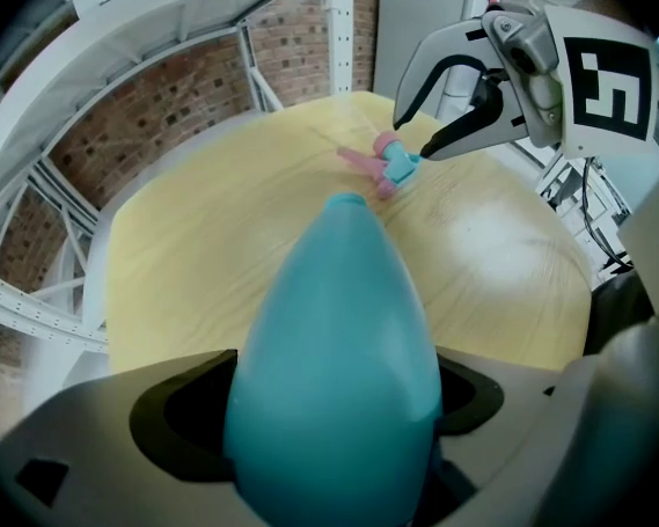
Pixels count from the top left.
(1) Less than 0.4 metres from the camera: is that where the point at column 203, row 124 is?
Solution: No.
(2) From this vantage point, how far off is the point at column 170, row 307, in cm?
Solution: 12.1 centimetres.
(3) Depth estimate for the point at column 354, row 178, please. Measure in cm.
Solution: 17.9 centimetres.
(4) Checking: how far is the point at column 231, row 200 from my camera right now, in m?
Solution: 0.171 metres.
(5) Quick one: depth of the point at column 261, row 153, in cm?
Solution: 20.8 centimetres.
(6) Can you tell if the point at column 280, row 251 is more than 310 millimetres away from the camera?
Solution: No.
